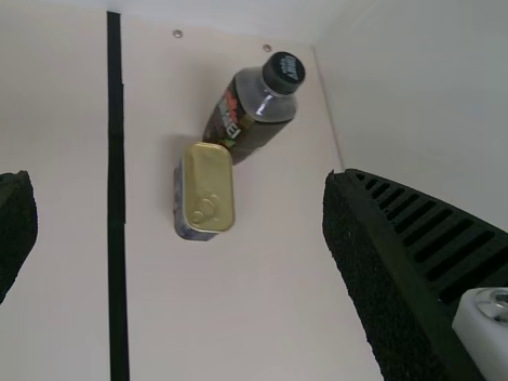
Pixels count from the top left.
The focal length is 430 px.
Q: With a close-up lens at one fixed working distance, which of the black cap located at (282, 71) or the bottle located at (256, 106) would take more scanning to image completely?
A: The bottle.
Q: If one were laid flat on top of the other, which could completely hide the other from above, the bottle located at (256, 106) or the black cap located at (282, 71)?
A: The bottle.
